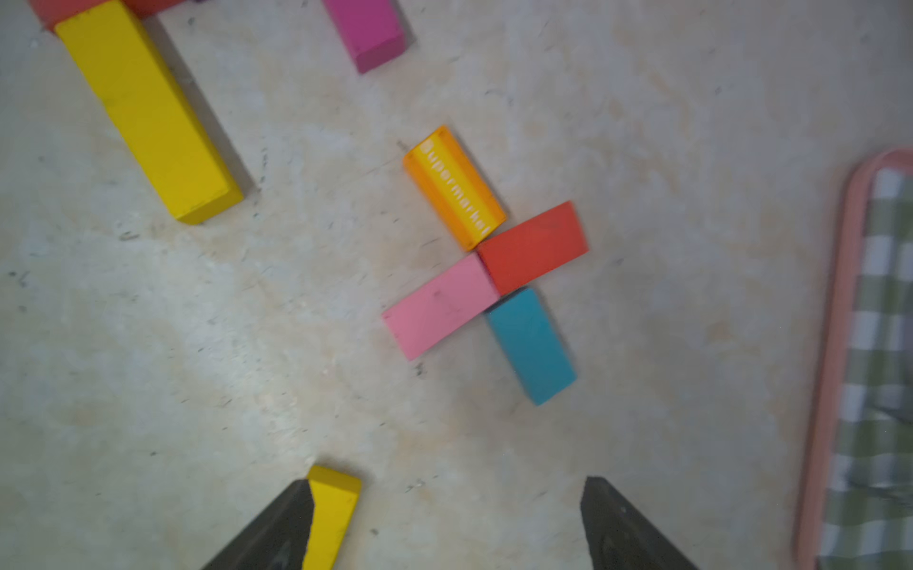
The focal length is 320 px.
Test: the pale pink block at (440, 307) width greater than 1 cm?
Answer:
yep
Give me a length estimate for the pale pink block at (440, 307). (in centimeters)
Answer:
5.9 cm
